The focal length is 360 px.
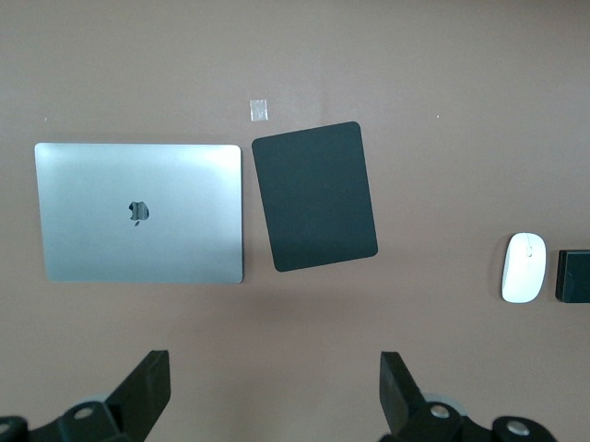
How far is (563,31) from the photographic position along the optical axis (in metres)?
0.511

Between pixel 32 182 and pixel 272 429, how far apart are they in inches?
21.72

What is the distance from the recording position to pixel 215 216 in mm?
537

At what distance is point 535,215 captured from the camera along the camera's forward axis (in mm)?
553

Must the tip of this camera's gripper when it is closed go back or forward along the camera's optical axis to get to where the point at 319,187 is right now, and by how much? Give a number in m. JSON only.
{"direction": "forward", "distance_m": 0.377}

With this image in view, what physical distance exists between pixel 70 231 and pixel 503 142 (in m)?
0.671

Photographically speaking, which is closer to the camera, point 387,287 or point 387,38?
point 387,38

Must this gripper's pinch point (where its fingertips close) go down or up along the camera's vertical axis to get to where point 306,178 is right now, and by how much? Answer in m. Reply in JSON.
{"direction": "up", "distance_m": 0.133}

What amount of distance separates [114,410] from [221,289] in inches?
18.01

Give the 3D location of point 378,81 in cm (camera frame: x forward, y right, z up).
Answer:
(52.0, 11.8, 21.0)

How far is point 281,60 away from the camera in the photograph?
1.688ft

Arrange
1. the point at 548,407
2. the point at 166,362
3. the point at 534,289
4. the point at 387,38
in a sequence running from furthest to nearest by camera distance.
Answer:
the point at 548,407, the point at 534,289, the point at 387,38, the point at 166,362

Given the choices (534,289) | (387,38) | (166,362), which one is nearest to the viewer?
(166,362)

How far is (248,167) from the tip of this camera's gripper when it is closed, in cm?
40.6

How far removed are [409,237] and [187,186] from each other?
0.347 meters

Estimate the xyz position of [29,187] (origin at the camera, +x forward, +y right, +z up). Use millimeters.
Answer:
(539, -410, 57)

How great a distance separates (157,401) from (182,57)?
0.499 m

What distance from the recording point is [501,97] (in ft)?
1.719

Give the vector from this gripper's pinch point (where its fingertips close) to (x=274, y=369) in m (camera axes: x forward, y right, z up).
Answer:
(0.422, -0.029, -0.176)

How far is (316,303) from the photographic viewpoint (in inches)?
22.42

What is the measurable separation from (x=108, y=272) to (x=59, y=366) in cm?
19.1

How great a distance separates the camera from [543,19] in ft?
1.667

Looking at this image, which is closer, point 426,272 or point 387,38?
point 387,38

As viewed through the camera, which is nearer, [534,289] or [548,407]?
[534,289]

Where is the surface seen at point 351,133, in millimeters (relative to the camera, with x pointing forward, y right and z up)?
(530, 80, 137)

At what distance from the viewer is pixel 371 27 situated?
508mm

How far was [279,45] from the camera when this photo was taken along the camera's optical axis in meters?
0.511
